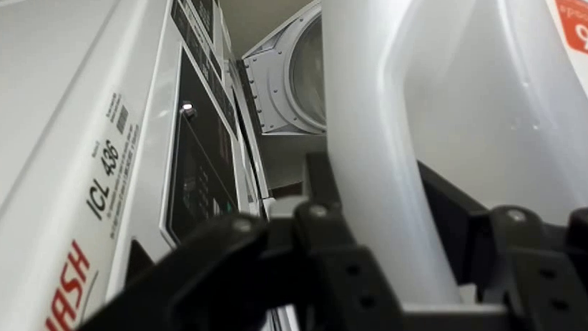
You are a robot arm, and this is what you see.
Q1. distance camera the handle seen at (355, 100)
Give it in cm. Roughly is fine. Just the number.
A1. 16

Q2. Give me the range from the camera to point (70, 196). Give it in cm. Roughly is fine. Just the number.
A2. 23

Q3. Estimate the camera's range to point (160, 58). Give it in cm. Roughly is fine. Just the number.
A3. 47

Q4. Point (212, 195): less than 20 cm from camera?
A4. no

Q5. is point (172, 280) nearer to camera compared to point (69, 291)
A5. yes

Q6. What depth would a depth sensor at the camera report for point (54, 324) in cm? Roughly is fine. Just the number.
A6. 18

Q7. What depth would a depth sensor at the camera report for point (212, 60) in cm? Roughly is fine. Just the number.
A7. 84

